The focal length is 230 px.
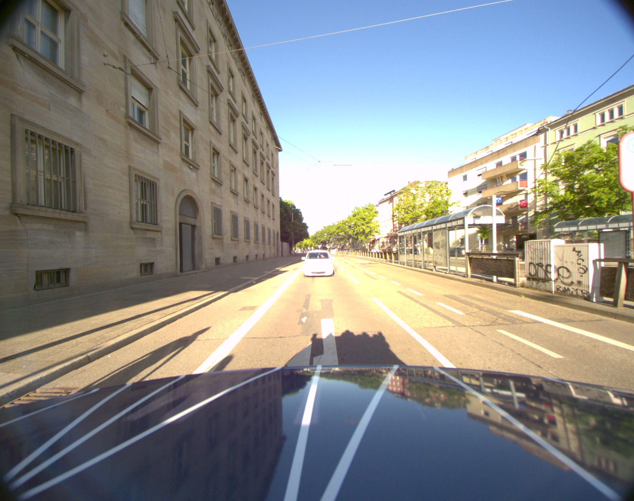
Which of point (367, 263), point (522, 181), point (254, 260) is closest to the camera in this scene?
point (367, 263)

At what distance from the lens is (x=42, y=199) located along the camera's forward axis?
6.37 metres

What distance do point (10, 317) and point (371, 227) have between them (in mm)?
62155

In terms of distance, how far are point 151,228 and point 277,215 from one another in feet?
96.6

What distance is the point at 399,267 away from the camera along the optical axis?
1629 centimetres

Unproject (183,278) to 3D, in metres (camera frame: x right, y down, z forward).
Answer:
(-7.02, 1.45, 12.01)

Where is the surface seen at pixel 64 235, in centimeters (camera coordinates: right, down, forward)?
(-734, -44, 669)

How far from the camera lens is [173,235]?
11556 millimetres

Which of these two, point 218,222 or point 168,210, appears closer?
point 168,210

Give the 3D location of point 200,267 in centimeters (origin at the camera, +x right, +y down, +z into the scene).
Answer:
(-721, 106, 1418)

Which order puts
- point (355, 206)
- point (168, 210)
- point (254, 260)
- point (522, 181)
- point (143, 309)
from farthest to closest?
point (355, 206) > point (522, 181) > point (254, 260) > point (168, 210) > point (143, 309)

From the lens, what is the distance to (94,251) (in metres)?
7.58

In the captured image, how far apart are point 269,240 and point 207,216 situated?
17.7m

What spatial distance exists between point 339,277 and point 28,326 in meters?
11.0

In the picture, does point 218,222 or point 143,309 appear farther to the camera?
point 218,222

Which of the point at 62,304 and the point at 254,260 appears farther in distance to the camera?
the point at 254,260

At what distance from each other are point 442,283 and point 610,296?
4.94 m

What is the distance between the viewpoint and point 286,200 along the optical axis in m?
60.8

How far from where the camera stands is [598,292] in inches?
200

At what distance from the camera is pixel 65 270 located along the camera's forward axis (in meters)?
6.71

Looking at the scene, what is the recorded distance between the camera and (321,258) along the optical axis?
14.5 m

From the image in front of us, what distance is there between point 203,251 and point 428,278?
13.1 m

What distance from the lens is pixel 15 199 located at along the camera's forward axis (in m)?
5.63
